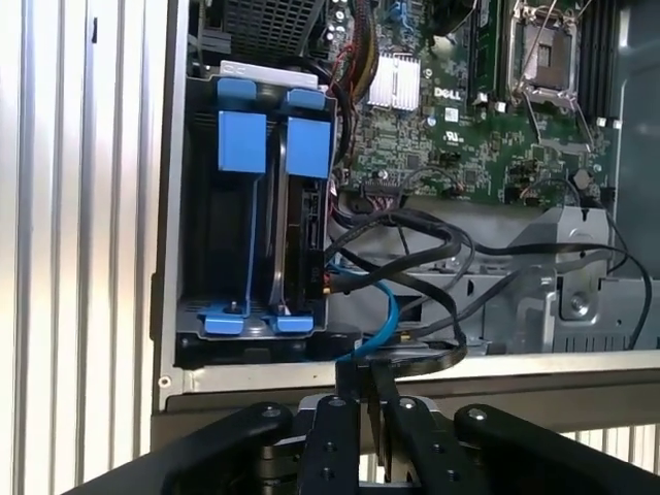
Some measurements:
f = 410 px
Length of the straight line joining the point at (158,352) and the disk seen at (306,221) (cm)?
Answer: ~8.6 centimetres
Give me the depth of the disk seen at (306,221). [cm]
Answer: ~19.5 centimetres
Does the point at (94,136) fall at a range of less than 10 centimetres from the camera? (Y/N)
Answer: N
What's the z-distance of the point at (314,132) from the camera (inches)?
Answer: ~7.4 inches
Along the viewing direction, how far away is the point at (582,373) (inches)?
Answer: ~8.7 inches
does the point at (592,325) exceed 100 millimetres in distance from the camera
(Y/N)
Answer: Y
